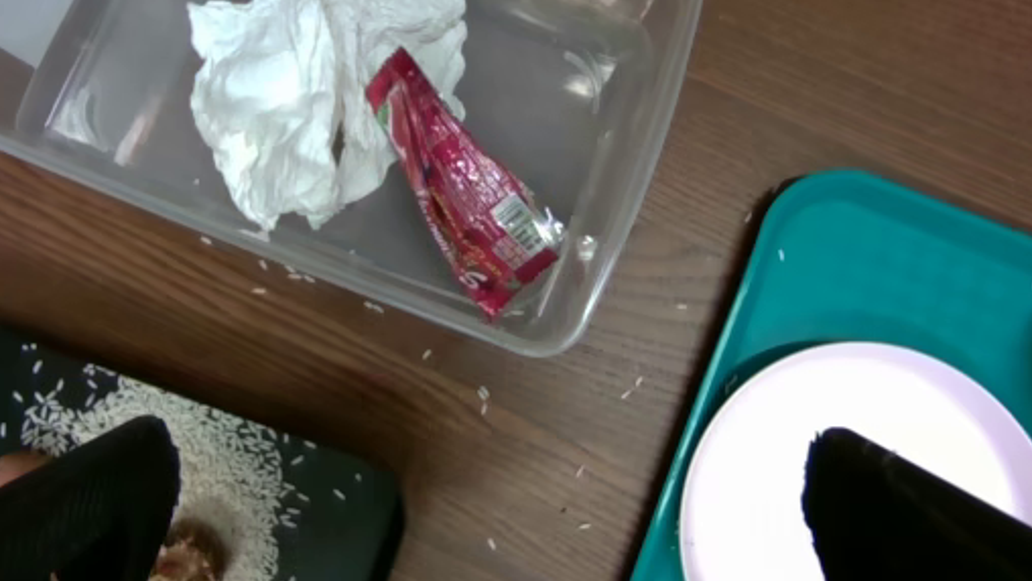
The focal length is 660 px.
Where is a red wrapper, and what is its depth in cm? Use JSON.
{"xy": [494, 232], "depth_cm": 34.3}
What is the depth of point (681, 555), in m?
0.33
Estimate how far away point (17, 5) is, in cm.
32.2
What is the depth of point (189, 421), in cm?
34.3
